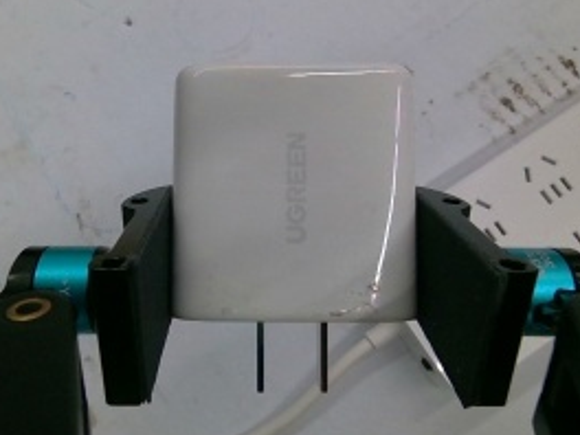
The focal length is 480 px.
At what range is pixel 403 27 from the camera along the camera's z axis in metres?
0.297

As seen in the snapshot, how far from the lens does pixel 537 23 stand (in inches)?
11.84

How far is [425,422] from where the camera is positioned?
0.253 metres

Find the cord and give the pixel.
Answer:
(266, 425)

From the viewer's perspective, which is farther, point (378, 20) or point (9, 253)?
point (378, 20)

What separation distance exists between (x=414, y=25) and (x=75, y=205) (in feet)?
0.753

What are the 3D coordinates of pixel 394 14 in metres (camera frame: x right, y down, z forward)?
(0.063, -0.125, 0.298)

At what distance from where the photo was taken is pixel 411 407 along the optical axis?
0.834 feet

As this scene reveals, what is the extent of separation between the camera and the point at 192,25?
291mm

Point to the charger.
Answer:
[293, 187]

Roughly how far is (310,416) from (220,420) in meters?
0.047

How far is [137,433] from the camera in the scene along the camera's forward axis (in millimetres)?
244

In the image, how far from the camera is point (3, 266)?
256 millimetres

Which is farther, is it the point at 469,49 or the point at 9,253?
the point at 469,49

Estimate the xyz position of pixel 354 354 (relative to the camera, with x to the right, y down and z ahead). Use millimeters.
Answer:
(32, 69, 243)

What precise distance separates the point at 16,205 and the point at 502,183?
266mm

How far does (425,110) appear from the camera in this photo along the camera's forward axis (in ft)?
0.941

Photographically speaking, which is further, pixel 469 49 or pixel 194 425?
pixel 469 49

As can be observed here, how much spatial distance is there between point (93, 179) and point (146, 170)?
0.103 feet
